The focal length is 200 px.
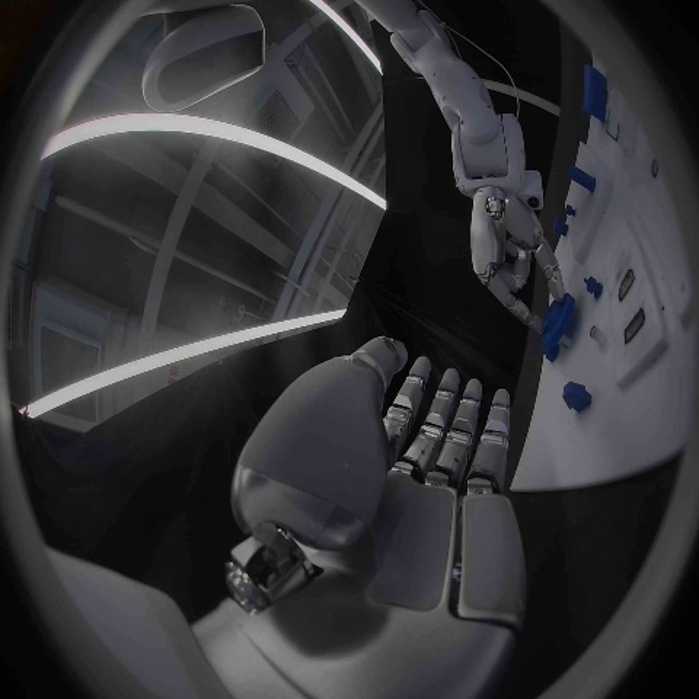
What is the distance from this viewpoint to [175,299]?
4.693ft

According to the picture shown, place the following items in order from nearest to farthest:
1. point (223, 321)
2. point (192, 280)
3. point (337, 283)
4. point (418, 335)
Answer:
point (418, 335), point (192, 280), point (223, 321), point (337, 283)

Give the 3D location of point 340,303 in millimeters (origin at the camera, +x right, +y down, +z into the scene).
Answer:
(-219, -650, 3376)

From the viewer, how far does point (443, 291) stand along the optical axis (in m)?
1.157

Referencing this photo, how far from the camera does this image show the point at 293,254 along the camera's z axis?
7.705ft

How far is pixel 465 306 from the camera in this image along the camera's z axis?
1.074 meters

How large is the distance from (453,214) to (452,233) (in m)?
0.104

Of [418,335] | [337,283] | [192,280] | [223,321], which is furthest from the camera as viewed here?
[337,283]

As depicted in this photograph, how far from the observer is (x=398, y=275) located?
133.6cm

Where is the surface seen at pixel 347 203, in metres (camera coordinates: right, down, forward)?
(-0.083, -1.787, 2.703)

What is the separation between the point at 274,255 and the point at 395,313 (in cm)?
163.4

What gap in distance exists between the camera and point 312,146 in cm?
192.4

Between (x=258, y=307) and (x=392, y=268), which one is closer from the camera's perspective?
(x=392, y=268)

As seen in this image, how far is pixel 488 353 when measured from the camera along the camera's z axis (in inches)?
38.16

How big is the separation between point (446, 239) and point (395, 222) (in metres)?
0.423

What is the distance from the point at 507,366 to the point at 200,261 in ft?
8.115

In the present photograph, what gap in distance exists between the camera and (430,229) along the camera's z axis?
1.234 m

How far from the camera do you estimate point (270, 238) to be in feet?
6.560

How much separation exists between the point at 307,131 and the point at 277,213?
91.1 centimetres

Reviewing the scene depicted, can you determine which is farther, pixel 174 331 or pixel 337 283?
pixel 337 283

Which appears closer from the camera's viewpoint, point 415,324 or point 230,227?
point 415,324

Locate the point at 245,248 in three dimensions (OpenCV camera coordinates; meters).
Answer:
(-1.129, -0.867, 1.820)

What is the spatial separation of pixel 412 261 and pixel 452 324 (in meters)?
0.451
